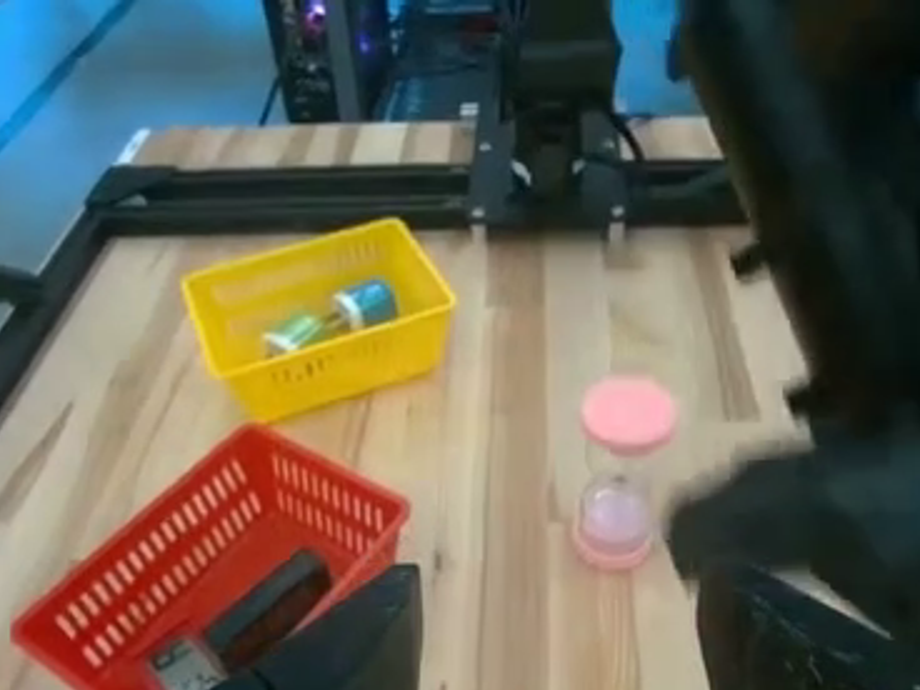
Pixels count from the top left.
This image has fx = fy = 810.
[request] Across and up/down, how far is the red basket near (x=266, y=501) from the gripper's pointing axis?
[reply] left: 5.4 in, down: 4.7 in
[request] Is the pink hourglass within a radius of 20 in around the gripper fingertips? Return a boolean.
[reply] true
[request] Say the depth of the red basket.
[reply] about 17.7 in
